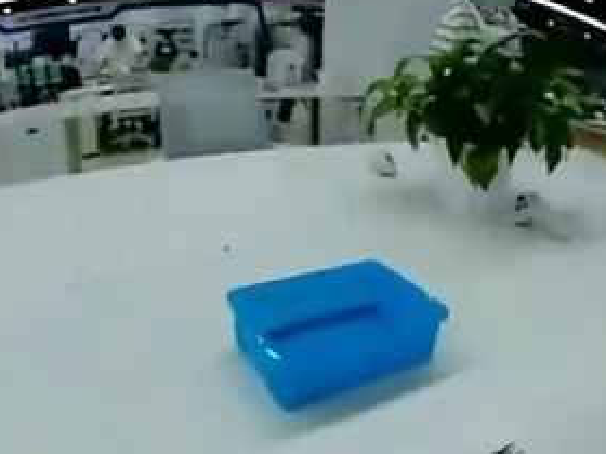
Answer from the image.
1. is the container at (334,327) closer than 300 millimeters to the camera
Nope.
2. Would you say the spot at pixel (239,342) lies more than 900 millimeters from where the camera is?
Nope.
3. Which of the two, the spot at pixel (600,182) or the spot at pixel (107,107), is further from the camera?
spot at pixel (107,107)
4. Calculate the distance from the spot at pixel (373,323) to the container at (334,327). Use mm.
41
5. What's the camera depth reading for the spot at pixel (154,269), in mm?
562
